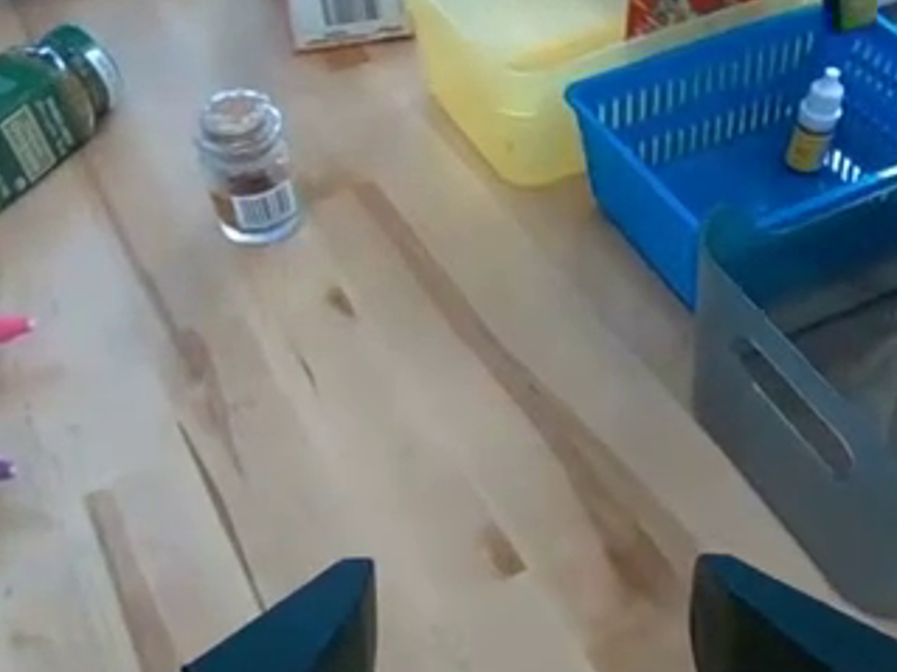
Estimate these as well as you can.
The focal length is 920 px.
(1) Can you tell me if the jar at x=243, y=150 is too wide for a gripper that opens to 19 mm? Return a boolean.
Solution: true
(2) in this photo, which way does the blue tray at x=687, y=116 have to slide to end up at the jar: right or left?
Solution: left
